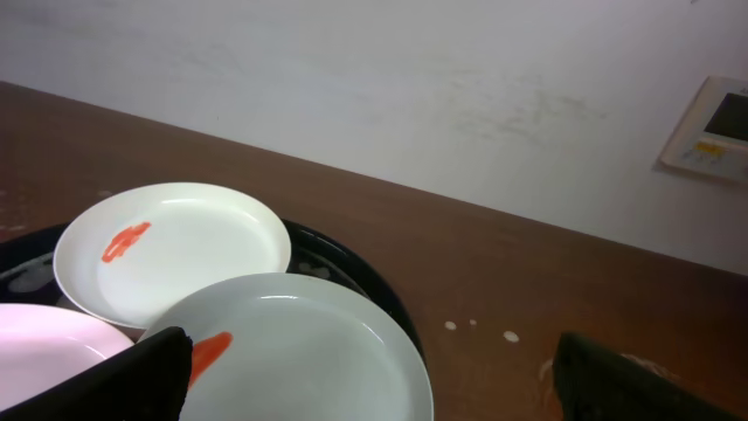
1. Check whether the plate seen at x=172, y=237 sits less than 0.2 m away from the jaw tips.
no
